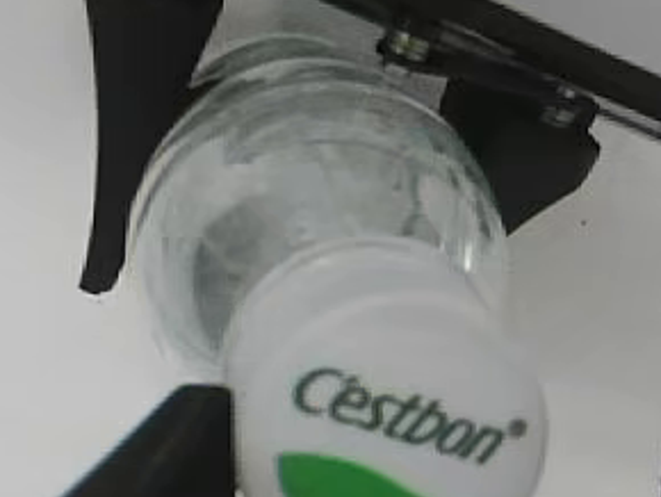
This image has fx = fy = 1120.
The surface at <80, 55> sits 26.7 cm from the camera.
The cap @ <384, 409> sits 9.8 cm from the camera.
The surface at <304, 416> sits 9.8 cm from the camera.
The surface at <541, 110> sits 20.5 cm from the camera.
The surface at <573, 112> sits 20.7 cm from the camera.
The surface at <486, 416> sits 10.0 cm from the camera.
